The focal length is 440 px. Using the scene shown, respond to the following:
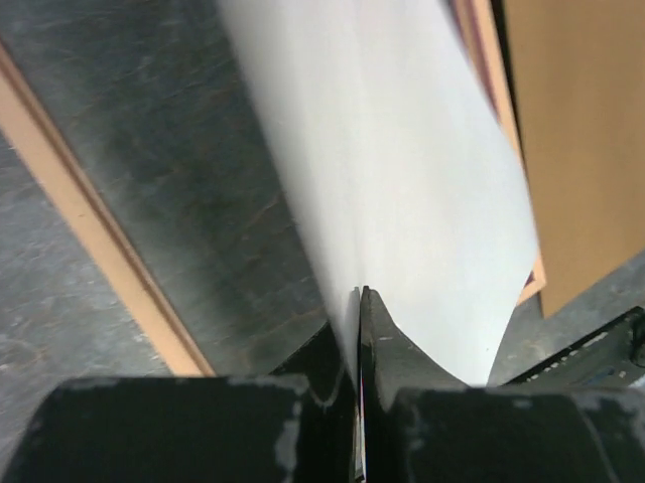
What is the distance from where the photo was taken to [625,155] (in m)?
0.445

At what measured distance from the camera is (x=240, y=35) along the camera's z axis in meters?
0.291

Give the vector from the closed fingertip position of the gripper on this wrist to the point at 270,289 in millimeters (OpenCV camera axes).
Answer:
(-53, 18, 195)

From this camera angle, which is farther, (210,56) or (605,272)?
(605,272)

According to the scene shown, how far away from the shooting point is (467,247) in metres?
0.344

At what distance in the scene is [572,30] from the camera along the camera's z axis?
1.200 feet

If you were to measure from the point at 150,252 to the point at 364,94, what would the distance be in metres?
0.177

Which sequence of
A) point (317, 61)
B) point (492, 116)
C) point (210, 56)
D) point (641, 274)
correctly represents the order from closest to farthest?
point (317, 61) → point (210, 56) → point (492, 116) → point (641, 274)

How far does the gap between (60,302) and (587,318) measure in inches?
21.16

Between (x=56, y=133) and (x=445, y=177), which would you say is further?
(x=445, y=177)

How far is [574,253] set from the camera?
0.459 metres

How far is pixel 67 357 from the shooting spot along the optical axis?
30.2cm

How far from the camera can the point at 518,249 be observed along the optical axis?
0.375 meters

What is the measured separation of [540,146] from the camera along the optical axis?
1.287 feet

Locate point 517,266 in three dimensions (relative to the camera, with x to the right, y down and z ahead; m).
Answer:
(0.177, 0.023, 0.380)

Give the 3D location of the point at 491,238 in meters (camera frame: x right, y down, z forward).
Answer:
(0.142, -0.002, 0.355)

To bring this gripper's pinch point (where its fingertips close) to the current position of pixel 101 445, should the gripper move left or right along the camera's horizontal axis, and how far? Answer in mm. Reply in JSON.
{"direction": "left", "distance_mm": 29}

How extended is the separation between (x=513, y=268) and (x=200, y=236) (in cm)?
26.5

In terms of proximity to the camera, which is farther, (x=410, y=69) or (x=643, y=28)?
(x=643, y=28)

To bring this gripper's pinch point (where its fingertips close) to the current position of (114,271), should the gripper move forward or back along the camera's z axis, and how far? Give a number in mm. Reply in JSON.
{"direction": "forward", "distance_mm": 133}

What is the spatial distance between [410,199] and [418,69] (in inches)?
3.50

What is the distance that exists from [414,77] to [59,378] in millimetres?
310

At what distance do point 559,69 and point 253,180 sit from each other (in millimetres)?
291

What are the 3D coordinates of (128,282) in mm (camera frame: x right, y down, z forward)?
(-121, 26, 286)

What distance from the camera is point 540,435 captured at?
30 millimetres

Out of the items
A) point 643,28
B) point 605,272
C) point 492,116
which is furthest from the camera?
point 605,272

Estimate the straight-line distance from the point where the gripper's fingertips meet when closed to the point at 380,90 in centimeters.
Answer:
18.1
